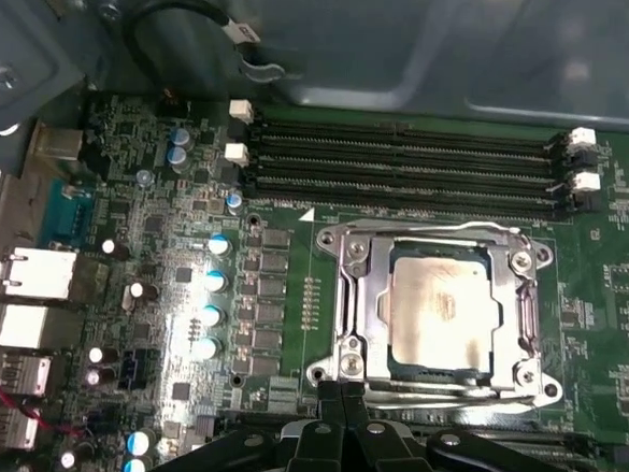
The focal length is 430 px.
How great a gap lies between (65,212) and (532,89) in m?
0.201

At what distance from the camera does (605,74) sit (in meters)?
0.165

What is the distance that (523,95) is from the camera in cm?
18.2

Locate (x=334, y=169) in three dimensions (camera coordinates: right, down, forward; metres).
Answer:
(0.009, -0.029, 0.188)

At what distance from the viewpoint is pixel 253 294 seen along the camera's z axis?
17.5 centimetres

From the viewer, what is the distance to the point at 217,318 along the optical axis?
165mm

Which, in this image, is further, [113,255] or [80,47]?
[113,255]

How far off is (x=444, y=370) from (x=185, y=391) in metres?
0.102

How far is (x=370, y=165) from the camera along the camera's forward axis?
191 mm

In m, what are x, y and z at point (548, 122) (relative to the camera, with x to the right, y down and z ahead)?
(0.109, -0.053, 0.197)

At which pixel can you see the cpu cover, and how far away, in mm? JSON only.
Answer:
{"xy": [358, 266], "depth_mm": 176}

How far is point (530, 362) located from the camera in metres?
0.168

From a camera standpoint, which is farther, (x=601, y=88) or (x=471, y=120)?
(x=471, y=120)

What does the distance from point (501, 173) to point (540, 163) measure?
0.018 metres

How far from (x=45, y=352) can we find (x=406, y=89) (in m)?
0.178

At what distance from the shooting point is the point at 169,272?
6.97 inches

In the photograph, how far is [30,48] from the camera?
12.4 cm

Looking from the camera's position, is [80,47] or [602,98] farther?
[602,98]
